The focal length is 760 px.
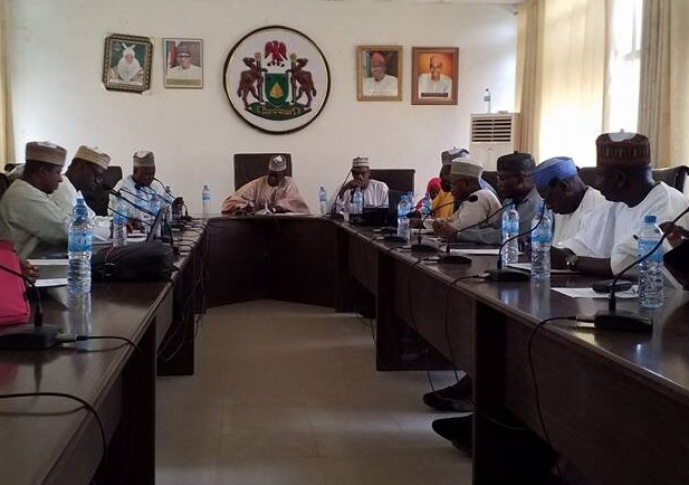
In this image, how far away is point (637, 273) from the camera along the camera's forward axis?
2265mm

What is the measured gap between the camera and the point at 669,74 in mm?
4940

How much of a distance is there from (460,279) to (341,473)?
2.43 ft

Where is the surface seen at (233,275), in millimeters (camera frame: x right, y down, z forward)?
(-826, 243, 5669)

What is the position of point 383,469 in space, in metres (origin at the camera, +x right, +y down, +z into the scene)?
(0.13, 0.74, 2.52)

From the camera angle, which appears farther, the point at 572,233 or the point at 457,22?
the point at 457,22

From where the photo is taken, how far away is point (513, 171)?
3679 millimetres

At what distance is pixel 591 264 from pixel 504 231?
41.6 inches

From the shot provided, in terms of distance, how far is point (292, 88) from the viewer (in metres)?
7.21

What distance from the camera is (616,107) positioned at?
18.9 ft

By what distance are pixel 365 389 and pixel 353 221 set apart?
6.14ft

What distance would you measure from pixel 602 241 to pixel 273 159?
3.69 meters

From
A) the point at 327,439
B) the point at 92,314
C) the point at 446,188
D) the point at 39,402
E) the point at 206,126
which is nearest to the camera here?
the point at 39,402

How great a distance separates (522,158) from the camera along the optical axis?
3696 millimetres

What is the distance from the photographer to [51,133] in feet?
22.7

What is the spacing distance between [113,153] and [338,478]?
529 cm

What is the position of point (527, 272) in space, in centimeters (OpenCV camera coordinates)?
(57, 9, 237)

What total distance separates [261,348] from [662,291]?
8.83 ft

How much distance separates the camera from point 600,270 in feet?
7.99

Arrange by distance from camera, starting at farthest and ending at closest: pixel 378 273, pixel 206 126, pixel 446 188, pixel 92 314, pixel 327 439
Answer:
pixel 206 126, pixel 446 188, pixel 378 273, pixel 327 439, pixel 92 314

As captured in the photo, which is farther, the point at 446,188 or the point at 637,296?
the point at 446,188

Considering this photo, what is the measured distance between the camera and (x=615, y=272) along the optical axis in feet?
7.65

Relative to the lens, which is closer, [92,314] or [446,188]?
[92,314]
